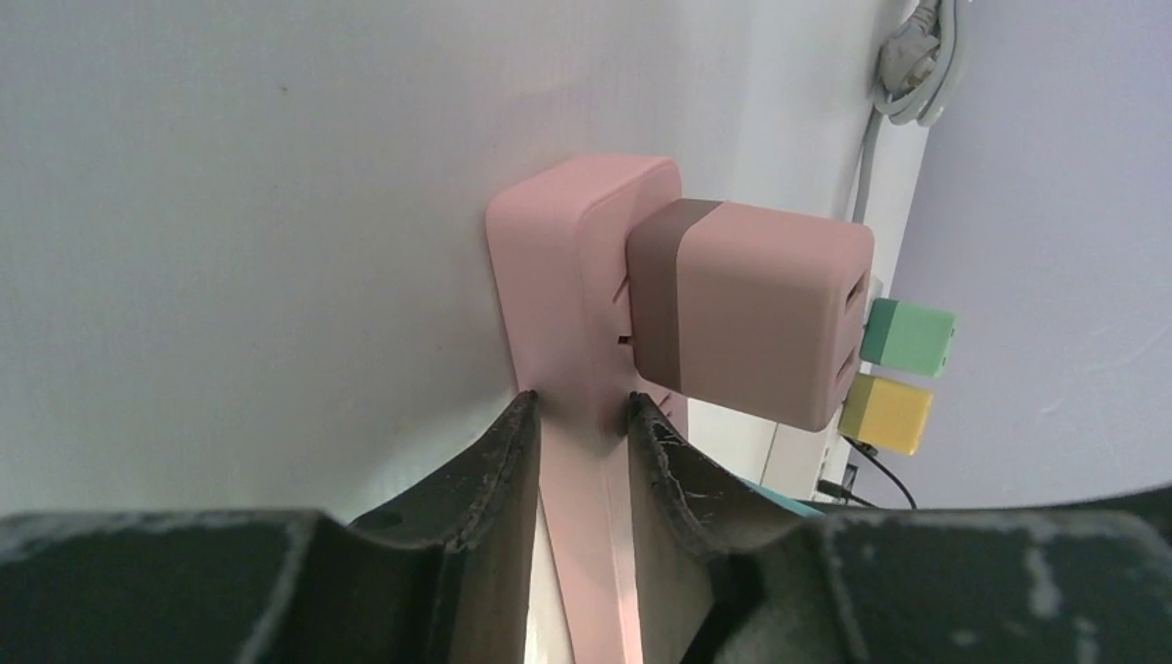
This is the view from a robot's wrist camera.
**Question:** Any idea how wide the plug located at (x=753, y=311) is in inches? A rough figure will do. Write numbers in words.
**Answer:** Two inches.

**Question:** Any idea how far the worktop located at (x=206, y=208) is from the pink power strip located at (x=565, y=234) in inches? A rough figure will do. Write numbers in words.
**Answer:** Two inches.

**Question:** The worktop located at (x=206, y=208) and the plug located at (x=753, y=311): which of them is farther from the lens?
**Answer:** The plug.

